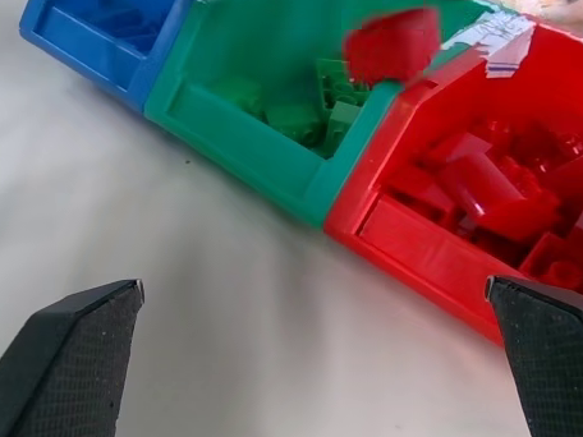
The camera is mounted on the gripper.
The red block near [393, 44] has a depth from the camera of 204 millimetres.
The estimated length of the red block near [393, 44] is 40 millimetres.
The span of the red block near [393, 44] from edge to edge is 27 millimetres.
